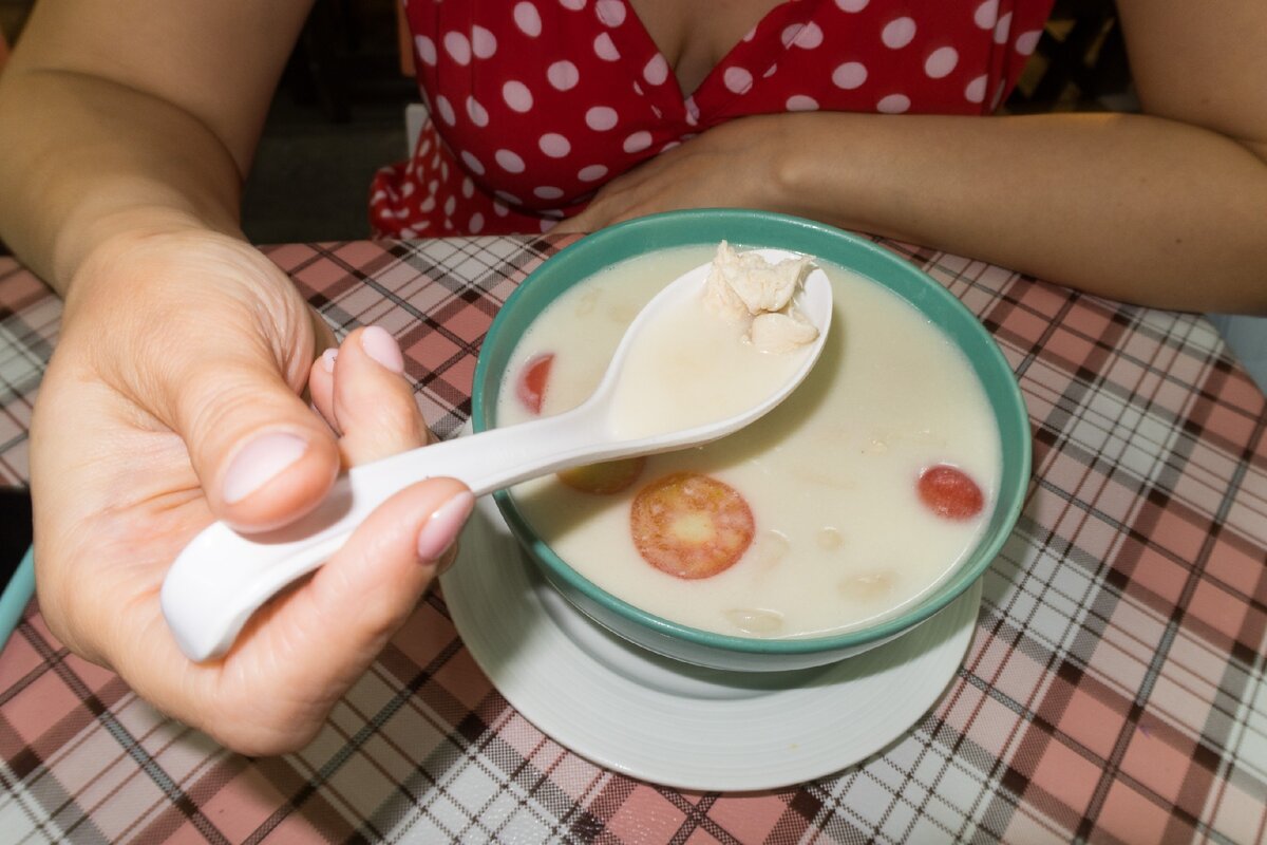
From the lens, the white ceramic spoon at 476,463 is about 9.3 in away.
The maximum extent of the white ceramic spoon at 476,463 is roughly 6.4 in.
The real-world width of the tomato slice at 691,525 is close to 1.5 in.
As far as I can tell, the ceramic plate at 677,694 is 11.1 in from the camera.
The tomato slice at 691,525 lies at roughly 11.6 in from the camera.
